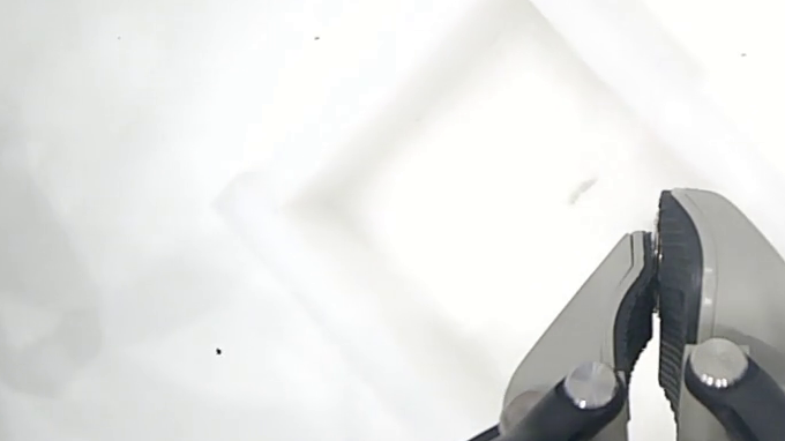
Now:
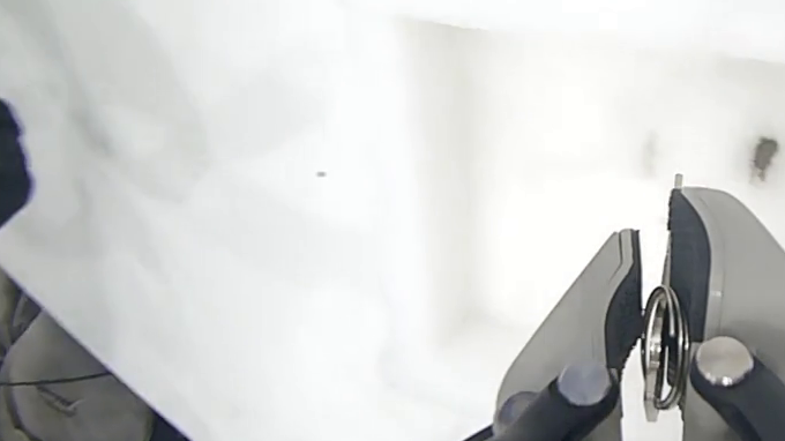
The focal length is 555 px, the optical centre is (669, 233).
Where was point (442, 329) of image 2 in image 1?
out of view
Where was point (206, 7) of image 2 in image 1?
[129, 201]
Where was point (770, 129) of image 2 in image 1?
hidden
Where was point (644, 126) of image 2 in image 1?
[533, 278]
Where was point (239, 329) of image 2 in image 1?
out of view
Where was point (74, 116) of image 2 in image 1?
out of view
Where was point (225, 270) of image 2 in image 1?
out of view
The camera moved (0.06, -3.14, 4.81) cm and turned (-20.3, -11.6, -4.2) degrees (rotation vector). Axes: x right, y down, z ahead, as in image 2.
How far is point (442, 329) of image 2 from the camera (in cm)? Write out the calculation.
Same point in image 1: out of view, so can't triangulate
Depth ~ 26.3 cm
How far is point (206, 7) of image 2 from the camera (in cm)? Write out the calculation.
Same point in image 1: (129, 201)
Lens distortion: too large to triangulate
Depth ~ 23.9 cm
